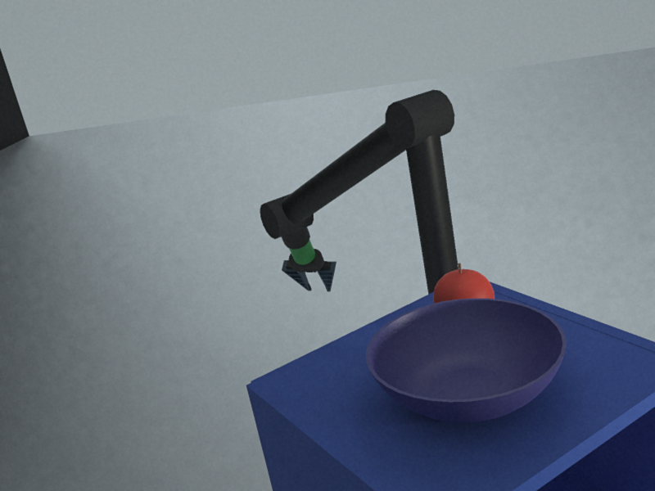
[request] please estimate depth for pixel (71, 375)
Measure in meters.
[reply] Approximately 2.02 m
[request] Looking at this photo, what's the depth of the bowl at (467, 358) in meters?
[reply] Approximately 0.68 m
[request] Estimate the distance that separates the bowl at (467, 358) and pixel (427, 259). Measure in meters.
[reply] Approximately 0.43 m
[request] What is the depth value of pixel (30, 461) in meters?
[reply] Approximately 1.68 m
